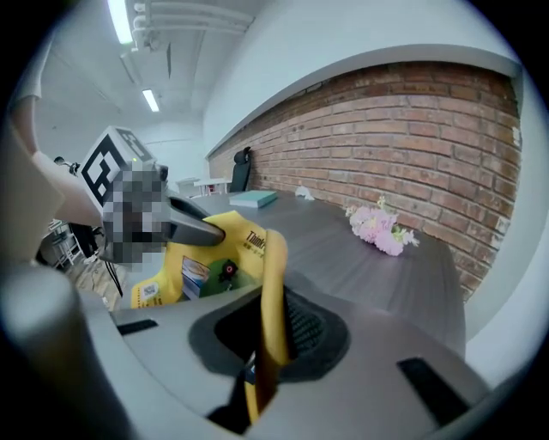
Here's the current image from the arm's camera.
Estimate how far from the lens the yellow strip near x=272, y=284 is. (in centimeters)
~8.9 cm
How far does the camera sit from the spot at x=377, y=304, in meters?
~0.143 m
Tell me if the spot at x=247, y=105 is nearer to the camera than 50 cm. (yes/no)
no
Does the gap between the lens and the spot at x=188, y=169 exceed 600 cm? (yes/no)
no
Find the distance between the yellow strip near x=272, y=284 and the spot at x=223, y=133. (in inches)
~85.0 in
